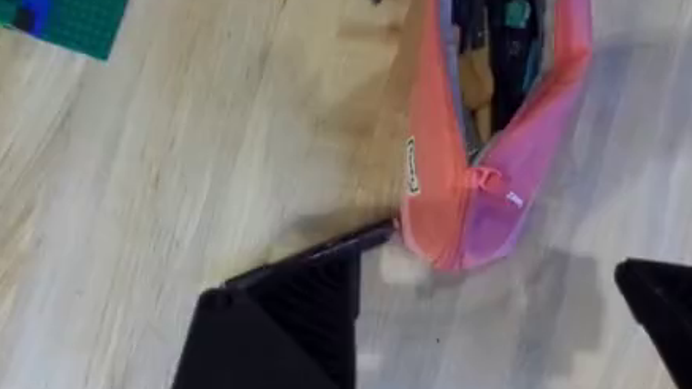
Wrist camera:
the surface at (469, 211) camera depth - 12.6 inches
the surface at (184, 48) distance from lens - 17.6 inches
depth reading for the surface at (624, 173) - 15.6 inches
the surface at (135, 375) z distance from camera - 16.5 inches
